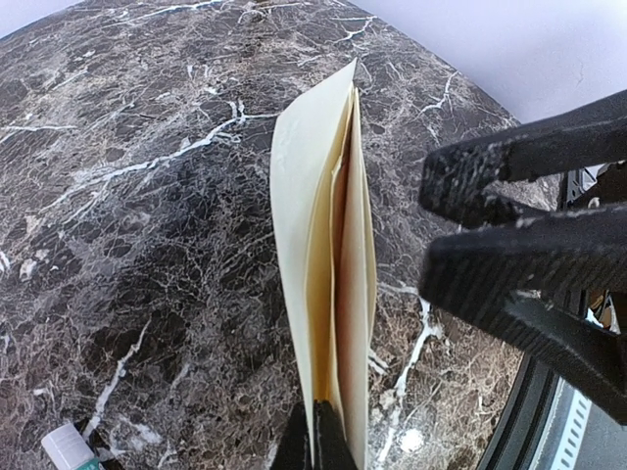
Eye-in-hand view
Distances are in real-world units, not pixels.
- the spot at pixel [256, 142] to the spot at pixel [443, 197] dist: 22.6 cm
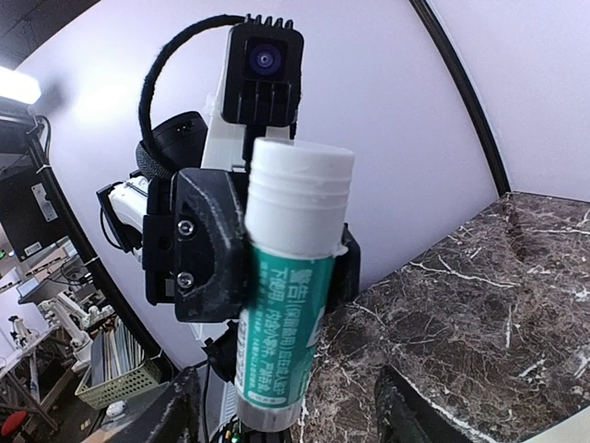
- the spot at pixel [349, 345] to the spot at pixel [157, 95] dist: 64.2 cm
